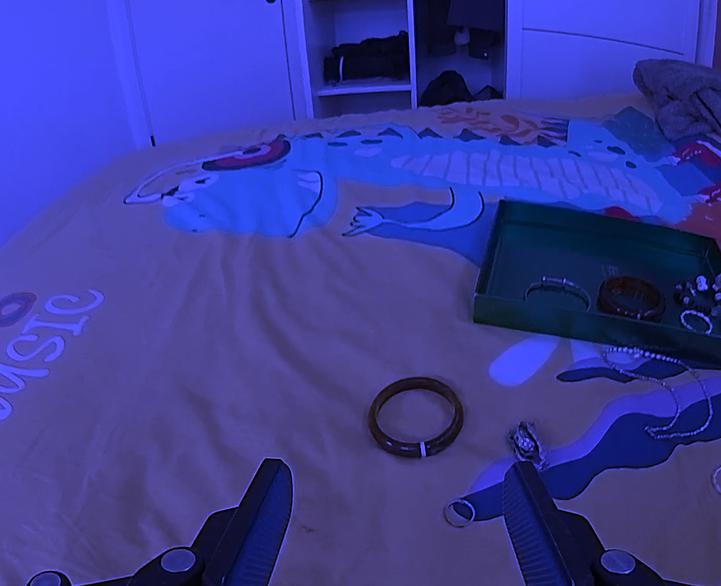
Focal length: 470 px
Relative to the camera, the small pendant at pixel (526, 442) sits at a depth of 323 mm.
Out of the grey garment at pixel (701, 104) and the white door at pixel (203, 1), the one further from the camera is the white door.
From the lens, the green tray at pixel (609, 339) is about 399 mm away.
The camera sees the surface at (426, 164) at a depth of 794 mm.
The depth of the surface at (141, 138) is 2354 mm.
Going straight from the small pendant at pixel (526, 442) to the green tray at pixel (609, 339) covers 151 mm.
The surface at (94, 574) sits 245 mm from the camera.
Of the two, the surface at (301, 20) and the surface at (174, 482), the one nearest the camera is the surface at (174, 482).
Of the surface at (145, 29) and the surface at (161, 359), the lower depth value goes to the surface at (161, 359).
